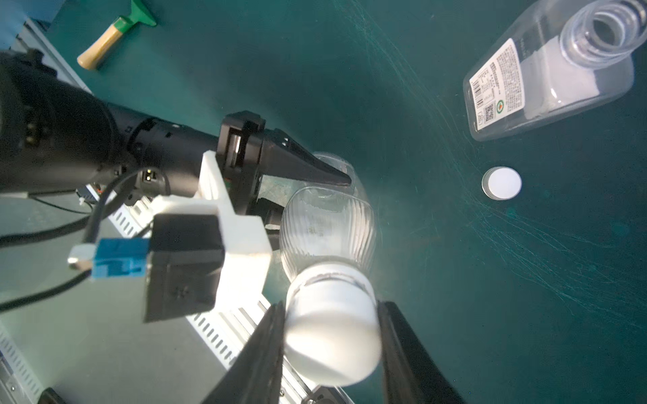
find the forward offset of the square bottle at <546, 79> from the fingertips along the tool axis
(Unit: cm) Just the number.
12.9
Teleop question: on the wrist feed, do I drive up or down to aim at the square bottle at <546, 79>?
up
What lateral offset do the fingertips have to make up to be aligned with the square bottle at <546, 79> (cm)?
right 16.3
How far is it from the fingertips to the white cap at <333, 336> (cm)? Just the number.
1.0
